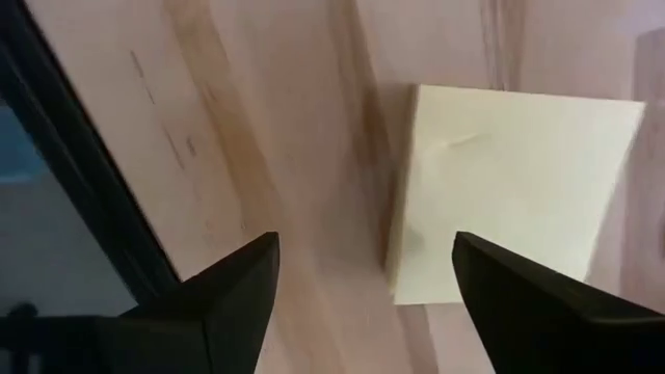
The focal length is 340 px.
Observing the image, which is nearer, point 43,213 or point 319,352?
point 43,213

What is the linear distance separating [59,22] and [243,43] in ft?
0.179

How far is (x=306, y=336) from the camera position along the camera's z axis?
153mm

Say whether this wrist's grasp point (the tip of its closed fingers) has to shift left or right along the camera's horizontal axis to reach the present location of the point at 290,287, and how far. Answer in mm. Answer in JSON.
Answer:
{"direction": "left", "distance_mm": 31}

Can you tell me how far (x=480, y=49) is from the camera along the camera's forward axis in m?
0.110

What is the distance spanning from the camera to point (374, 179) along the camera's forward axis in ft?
0.412

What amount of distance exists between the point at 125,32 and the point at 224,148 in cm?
4.5

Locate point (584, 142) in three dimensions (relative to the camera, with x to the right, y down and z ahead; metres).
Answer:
(0.092, -0.017, 0.124)

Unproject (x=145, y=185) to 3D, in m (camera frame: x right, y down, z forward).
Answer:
(-0.070, -0.001, 0.121)

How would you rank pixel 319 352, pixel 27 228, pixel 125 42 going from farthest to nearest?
pixel 319 352, pixel 27 228, pixel 125 42

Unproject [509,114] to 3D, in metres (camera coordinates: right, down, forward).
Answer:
(0.061, -0.026, 0.119)

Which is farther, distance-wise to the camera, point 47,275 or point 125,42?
point 47,275

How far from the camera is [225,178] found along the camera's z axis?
12.2 cm

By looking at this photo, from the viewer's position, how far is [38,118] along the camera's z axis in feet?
0.360

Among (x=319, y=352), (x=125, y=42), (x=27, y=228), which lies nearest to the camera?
(x=125, y=42)

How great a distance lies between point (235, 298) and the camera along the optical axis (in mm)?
71

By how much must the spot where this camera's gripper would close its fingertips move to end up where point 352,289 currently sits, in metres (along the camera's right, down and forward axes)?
(-0.004, 0.025, 0.035)

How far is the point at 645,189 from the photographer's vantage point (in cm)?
13.3

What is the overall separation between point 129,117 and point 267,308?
78 millimetres

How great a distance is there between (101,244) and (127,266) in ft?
0.042

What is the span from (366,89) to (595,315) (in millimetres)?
85

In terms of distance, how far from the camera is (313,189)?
0.412ft

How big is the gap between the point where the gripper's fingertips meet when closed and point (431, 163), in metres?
0.039

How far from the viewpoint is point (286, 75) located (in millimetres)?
110

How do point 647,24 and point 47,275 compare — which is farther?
point 47,275

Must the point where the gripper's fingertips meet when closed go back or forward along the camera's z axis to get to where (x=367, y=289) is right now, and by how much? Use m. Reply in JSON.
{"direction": "forward", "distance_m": 0.035}

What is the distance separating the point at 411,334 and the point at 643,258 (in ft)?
0.350
